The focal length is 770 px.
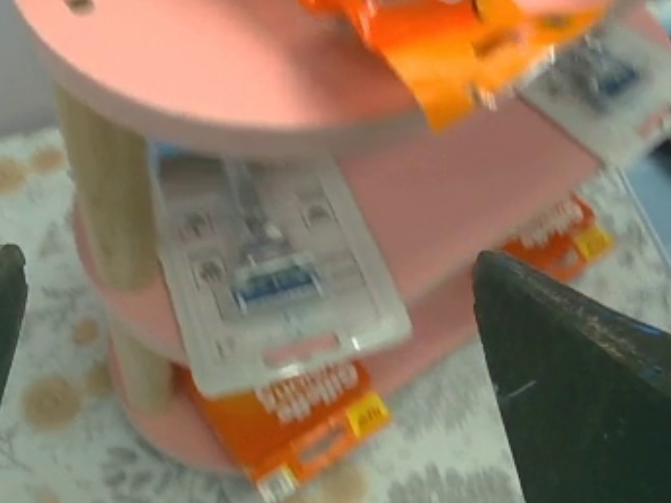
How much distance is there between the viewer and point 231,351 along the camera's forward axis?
34.9cm

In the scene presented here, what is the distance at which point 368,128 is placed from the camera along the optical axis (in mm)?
221

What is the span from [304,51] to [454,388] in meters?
0.39

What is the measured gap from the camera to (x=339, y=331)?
0.36 meters

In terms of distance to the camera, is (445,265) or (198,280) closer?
(198,280)

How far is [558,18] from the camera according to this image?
223 millimetres

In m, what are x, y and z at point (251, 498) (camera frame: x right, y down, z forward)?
(-0.056, 0.158, 0.510)

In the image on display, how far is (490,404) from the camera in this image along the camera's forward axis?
56.7cm

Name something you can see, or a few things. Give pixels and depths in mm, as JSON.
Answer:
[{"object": "orange card", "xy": [290, 411], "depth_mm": 488}, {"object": "blister pack", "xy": [265, 265], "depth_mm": 361}]

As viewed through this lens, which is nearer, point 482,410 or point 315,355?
point 315,355

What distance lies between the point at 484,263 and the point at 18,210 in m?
0.53

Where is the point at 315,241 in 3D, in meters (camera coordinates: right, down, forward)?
(-0.010, -0.005, 0.383)

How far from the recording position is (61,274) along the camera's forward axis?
57.1cm

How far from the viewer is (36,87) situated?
1.996ft

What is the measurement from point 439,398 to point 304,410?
118 millimetres

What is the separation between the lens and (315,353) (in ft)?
1.17
